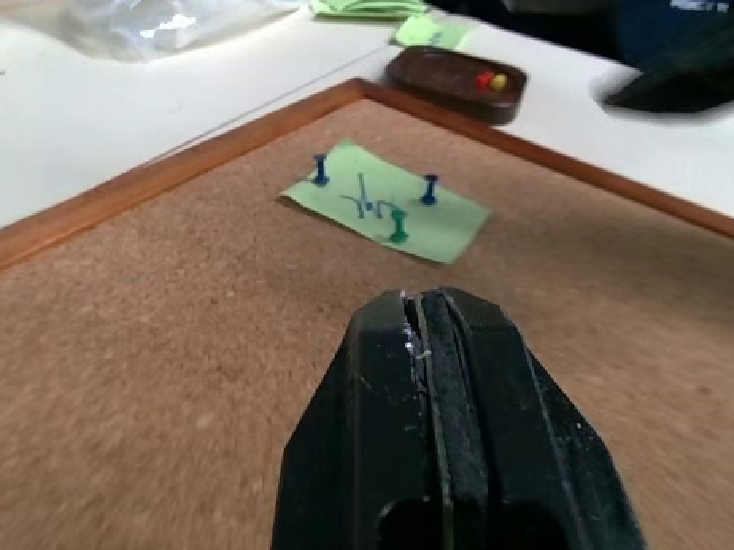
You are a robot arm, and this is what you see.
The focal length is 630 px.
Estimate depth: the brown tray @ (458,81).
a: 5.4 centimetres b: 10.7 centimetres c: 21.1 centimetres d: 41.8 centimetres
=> d
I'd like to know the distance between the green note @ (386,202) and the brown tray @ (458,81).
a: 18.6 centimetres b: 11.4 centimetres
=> a
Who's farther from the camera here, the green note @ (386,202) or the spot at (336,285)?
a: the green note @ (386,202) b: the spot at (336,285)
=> a
